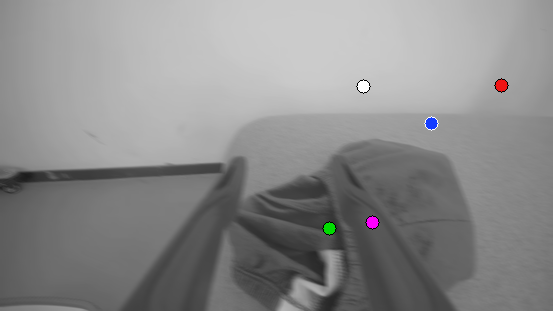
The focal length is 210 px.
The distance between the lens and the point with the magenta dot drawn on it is 2.8 inches.
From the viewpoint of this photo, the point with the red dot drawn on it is 28.3 inches away.
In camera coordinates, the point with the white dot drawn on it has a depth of 26.3 inches.
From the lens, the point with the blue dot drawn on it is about 17.5 inches away.
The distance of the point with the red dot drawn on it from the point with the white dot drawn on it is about 20.6 inches.
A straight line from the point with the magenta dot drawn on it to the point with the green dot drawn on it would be 4.8 inches long.
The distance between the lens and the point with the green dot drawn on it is 7.3 inches.
